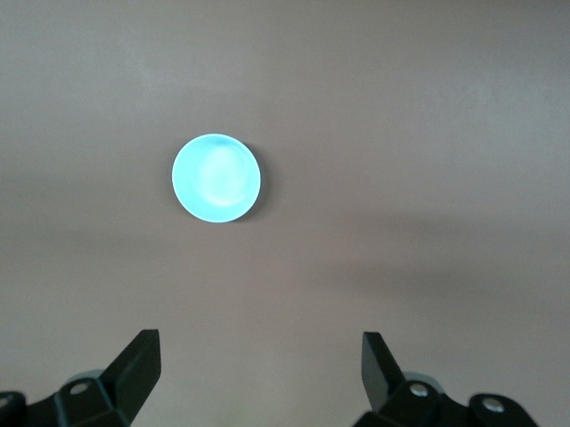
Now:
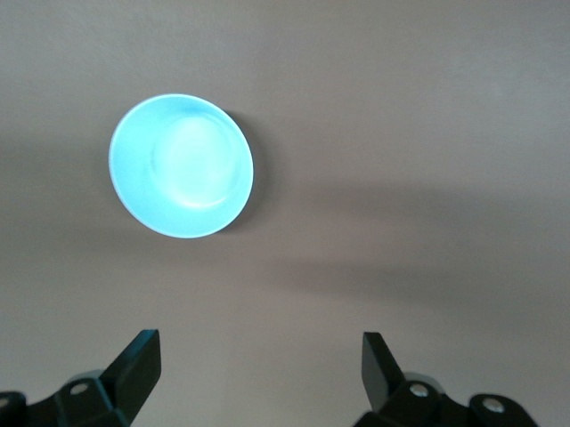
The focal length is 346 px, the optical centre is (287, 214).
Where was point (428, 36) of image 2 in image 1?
[367, 98]
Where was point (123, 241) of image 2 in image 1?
[171, 228]
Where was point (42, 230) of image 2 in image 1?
[117, 221]
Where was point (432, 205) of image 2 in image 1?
[376, 203]
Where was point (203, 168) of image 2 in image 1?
[227, 179]
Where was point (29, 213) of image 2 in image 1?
[110, 210]
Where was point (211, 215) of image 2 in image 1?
[232, 209]
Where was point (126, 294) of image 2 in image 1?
[171, 265]
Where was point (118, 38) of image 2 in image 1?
[176, 99]
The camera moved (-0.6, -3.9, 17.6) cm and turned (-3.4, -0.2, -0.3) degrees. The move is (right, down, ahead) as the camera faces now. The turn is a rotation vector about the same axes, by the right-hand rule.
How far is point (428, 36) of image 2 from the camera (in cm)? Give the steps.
In image 1: (367, 98)
Lens distortion: small
Corrected for the turn = (367, 98) rotated by (3.4, 0.2, 0.3) degrees = (371, 75)
Parallax in x = 371 - 428 = -57 px
Pixels from centre = 371 - 287 = 84 px
Depth = (focal length * move right - pixels from centre * move ahead) / parallax = (346 * (-0.6) - 84 * 17.6) / (-57) = (-207.6 - 1478.4) / (-57) = -1686 / (-57) = 29.6 cm
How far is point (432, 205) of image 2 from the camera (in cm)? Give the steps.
In image 1: (376, 203)
Lens distortion: small
Corrected for the turn = (376, 203) rotated by (3.4, 0.2, 0.3) degrees = (378, 183)
Parallax in x = 378 - 432 = -54 px
Pixels from centre = 378 - 287 = 91 px
Depth = (focal length * move right - pixels from centre * move ahead) / parallax = (346 * (-0.6) - 91 * 17.6) / (-54) = (-207.6 - 1601.6) / (-54) = -1809.2 / (-54) = 33.5 cm
